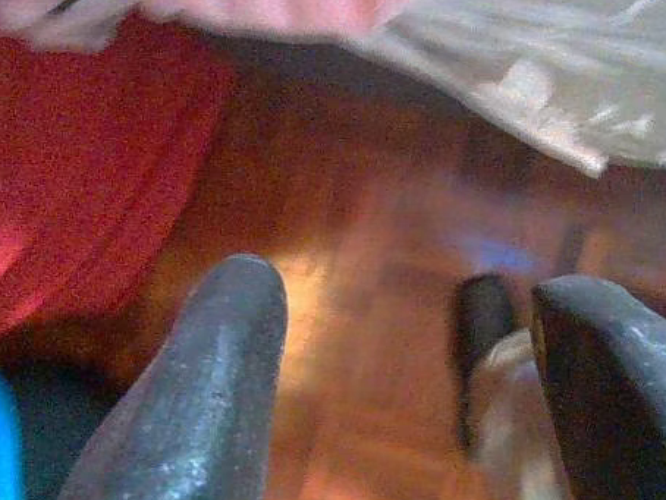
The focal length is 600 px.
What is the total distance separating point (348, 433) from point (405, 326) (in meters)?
0.133

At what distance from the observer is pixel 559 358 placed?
8.7cm

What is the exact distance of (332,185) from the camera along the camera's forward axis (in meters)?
0.636

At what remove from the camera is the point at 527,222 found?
0.608 meters

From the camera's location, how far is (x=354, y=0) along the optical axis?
0.202m

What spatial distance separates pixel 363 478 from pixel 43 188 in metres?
0.433

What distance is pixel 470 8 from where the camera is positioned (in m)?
0.253

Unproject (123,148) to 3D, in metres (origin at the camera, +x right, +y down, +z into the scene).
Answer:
(-0.170, -0.083, 0.493)

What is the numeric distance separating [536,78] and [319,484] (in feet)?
1.664

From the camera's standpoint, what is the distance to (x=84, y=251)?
1.626ft

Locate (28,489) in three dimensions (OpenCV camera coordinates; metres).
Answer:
(-0.224, 0.177, 0.443)

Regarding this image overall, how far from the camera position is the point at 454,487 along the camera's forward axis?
0.622 meters

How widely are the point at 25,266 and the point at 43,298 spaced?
0.157 feet

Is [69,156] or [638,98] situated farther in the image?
[69,156]

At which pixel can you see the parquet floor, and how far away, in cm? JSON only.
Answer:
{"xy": [379, 248], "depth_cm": 63.3}

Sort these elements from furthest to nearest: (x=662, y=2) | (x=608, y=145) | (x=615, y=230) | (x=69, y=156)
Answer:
1. (x=615, y=230)
2. (x=69, y=156)
3. (x=608, y=145)
4. (x=662, y=2)

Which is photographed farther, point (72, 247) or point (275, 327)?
point (72, 247)

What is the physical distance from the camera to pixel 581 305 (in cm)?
8.1
